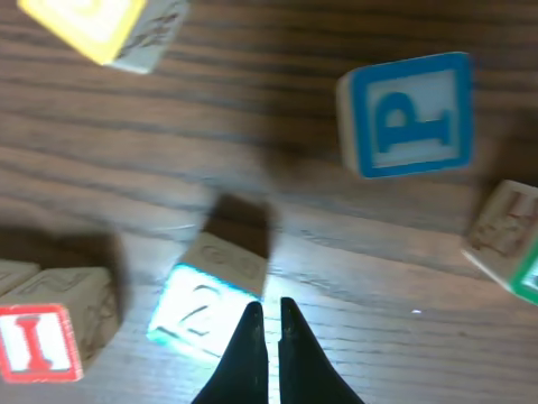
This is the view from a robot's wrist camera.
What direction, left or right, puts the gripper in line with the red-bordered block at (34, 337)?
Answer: Left
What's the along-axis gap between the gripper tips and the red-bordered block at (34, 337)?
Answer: Approximately 0.019 meters
